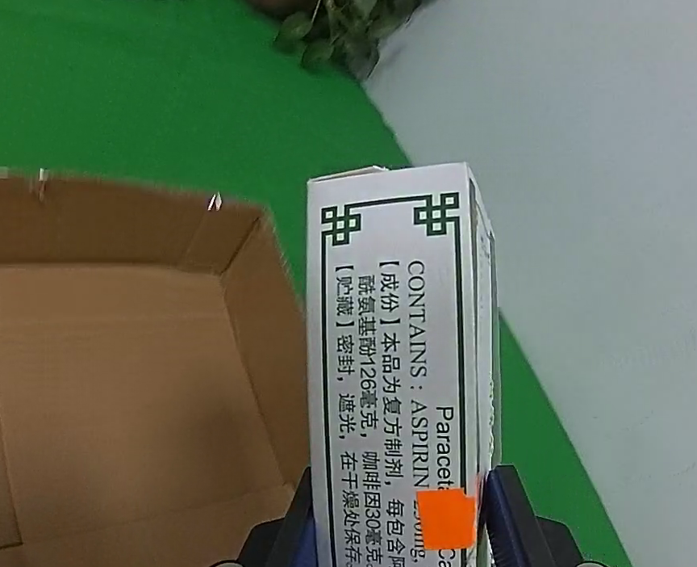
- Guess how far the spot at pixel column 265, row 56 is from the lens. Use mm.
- ~842 mm.
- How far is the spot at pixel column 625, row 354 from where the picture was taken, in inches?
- ~22.4 in.
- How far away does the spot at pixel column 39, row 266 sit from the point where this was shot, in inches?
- ~12.6 in.
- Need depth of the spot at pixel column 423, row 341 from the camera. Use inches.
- ~3.9 in.
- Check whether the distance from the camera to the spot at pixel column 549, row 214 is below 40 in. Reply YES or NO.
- YES.
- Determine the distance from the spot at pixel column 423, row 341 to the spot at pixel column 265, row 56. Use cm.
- ~87.6 cm.
